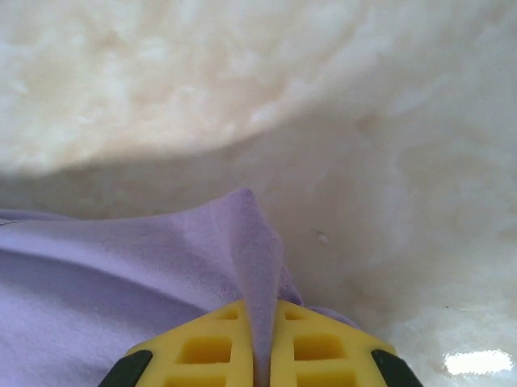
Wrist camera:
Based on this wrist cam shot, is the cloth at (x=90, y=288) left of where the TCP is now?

Yep

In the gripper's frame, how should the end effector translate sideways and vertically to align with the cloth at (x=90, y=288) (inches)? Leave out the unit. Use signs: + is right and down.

-3.4, 1.6

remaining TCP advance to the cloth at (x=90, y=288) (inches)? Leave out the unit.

2.3

